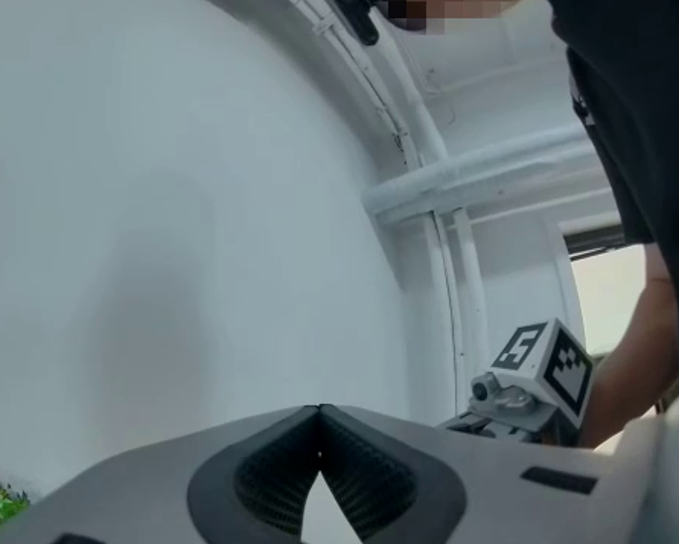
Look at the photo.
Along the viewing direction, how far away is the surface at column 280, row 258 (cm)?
66.8 cm
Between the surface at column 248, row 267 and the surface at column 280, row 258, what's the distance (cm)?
12.4 cm
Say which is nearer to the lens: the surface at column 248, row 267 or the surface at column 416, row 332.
The surface at column 248, row 267
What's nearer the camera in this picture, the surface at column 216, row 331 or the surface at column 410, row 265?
The surface at column 216, row 331
